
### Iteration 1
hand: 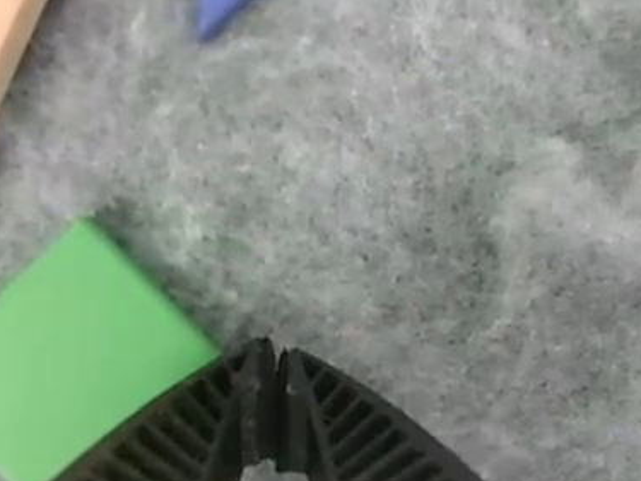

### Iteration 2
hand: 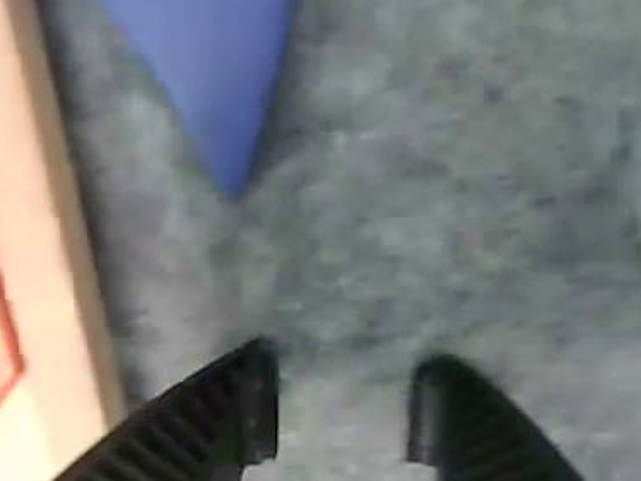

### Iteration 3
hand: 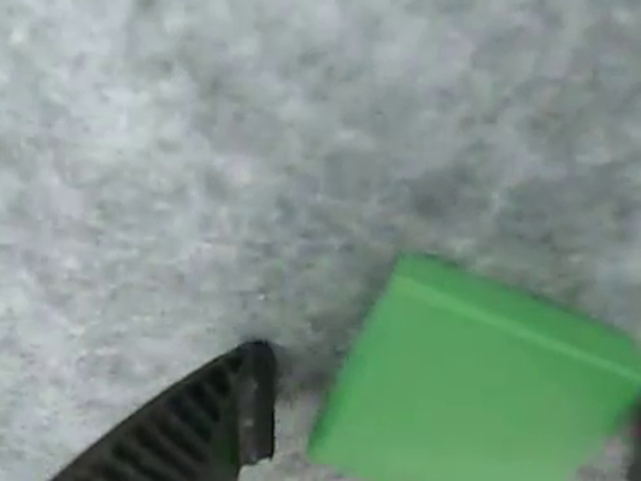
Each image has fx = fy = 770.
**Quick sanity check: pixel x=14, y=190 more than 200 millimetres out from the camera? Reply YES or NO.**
NO

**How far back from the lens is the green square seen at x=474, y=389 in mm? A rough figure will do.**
Roughly 102 millimetres

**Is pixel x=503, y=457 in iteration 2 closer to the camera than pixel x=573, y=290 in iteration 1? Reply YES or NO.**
YES

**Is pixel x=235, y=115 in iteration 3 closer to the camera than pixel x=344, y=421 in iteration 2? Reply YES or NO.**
YES

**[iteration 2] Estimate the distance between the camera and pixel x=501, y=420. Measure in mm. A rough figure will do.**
Roughly 106 millimetres

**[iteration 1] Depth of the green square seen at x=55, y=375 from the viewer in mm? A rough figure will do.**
Roughly 111 millimetres

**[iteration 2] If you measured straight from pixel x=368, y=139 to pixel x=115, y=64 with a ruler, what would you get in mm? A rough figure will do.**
Roughly 36 millimetres

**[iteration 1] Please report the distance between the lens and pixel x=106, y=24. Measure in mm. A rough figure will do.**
Roughly 120 millimetres

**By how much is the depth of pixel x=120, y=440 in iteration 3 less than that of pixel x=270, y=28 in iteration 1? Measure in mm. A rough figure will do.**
27 millimetres

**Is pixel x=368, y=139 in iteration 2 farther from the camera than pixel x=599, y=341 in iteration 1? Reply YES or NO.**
NO

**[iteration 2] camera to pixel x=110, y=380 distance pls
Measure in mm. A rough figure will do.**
Roughly 123 millimetres

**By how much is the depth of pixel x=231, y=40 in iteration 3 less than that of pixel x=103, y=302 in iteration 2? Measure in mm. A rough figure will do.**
30 millimetres

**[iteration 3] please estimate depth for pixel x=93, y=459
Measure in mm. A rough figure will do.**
Roughly 94 millimetres

